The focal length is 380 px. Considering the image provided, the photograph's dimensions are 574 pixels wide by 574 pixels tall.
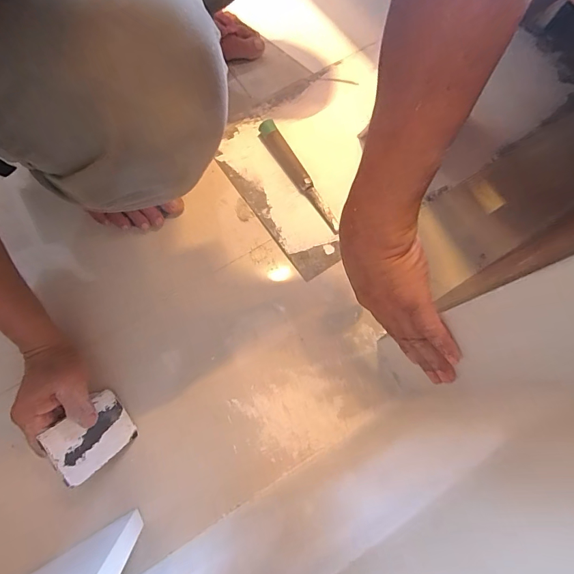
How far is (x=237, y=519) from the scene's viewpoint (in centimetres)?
41.8

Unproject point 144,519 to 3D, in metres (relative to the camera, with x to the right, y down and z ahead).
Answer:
(-0.164, 0.264, 0.425)

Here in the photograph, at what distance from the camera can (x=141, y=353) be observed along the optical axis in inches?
18.57

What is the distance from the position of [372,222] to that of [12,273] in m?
0.383

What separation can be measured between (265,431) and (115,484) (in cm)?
18.5

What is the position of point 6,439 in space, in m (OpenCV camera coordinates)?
(-0.341, 0.186, 0.433)

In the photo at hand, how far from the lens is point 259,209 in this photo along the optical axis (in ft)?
1.826

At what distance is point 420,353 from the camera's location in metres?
0.395

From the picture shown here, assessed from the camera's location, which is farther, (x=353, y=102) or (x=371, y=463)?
(x=353, y=102)

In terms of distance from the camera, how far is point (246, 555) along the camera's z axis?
12.36 inches

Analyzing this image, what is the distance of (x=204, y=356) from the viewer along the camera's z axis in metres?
0.492

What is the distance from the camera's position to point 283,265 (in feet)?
1.765

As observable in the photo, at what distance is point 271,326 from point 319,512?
241mm

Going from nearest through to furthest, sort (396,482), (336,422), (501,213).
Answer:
(396,482) < (336,422) < (501,213)

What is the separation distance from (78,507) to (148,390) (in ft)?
0.470

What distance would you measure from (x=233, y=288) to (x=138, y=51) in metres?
0.362

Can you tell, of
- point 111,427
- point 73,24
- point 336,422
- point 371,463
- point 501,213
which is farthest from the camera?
point 501,213

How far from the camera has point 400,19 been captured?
241 mm

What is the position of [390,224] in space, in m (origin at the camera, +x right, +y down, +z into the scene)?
(0.081, -0.050, 0.319)

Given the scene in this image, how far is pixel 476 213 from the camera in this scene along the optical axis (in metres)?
0.605

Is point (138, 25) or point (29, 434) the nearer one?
point (138, 25)

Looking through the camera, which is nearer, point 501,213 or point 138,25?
point 138,25

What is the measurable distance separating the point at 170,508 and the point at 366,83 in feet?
2.255
